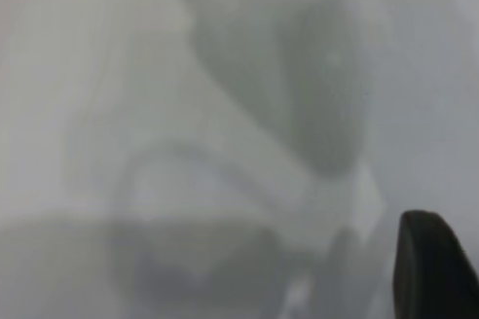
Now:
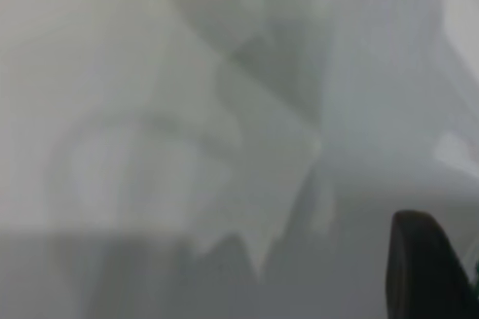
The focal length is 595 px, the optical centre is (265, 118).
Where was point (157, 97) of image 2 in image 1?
[179, 161]
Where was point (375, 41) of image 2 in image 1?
[406, 87]
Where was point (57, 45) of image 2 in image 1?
[83, 115]
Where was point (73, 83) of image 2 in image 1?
[98, 151]
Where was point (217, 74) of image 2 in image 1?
[240, 133]
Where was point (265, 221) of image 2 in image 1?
[288, 284]
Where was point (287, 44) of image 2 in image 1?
[312, 97]
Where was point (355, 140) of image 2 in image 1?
[384, 195]
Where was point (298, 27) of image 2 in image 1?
[323, 79]
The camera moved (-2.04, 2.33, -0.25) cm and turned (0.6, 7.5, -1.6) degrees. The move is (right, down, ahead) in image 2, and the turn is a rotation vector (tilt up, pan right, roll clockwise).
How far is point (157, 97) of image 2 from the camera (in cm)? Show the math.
In image 1: (179, 161)
Lens distortion: small
Without the rotation = (179, 161) rotated by (-0.6, -7.5, 1.6) degrees = (96, 165)
Parallax in y = 165 - 97 = 68 px
Pixels from centre = 165 - 118 = 47 px
Depth = (focal length · move down - pixels from centre · move ahead) / parallax = (595 · 2.33 - 47 · (-0.25)) / 68 = (1386.35 - (-11.75)) / 68 = 1398.1 / 68 = 20.6 cm
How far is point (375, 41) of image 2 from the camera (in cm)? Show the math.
In image 1: (406, 87)
Lens distortion: small
Without the rotation = (406, 87) rotated by (-0.6, -7.5, 1.6) degrees = (326, 97)
Parallax in y = 97 - 41 = 56 px
Pixels from centre = 97 - 118 = -21 px
Depth = (focal length · move down - pixels from centre · move ahead) / parallax = (595 · 2.33 - (-21) · (-0.25)) / 56 = (1386.35 - 5.25) / 56 = 1381.1 / 56 = 24.7 cm
